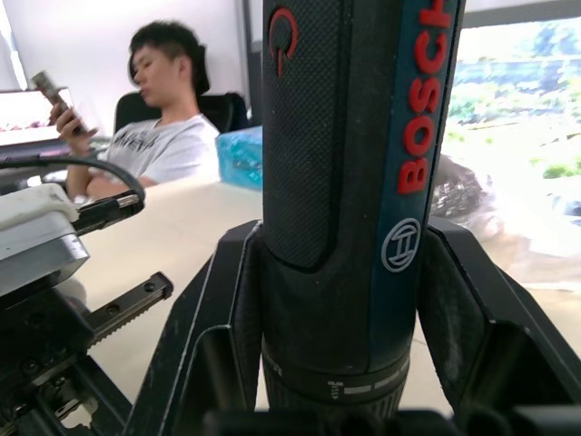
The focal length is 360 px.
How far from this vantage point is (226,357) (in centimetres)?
6.1

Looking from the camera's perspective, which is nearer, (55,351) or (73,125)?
(55,351)

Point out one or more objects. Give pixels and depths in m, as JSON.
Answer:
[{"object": "seated person", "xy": [177, 141], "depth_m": 0.952}]

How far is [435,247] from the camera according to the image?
2.90 inches

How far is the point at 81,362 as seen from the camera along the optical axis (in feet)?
0.462

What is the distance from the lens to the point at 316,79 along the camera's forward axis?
2.27 inches

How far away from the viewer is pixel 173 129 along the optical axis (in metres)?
0.971

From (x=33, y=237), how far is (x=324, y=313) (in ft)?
0.298

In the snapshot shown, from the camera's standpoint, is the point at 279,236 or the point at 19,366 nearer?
the point at 279,236

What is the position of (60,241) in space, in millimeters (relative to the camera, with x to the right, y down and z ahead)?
(-71, 8, 108)

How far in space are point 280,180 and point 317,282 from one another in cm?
2.1

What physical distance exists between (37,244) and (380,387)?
103 millimetres

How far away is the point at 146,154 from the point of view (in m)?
0.963

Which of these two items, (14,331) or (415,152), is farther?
(14,331)

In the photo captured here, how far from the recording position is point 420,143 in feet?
0.202

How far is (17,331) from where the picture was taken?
13.1 centimetres

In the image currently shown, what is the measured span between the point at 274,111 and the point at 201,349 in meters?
0.043

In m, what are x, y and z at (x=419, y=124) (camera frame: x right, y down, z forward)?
(0.022, -0.015, 0.060)
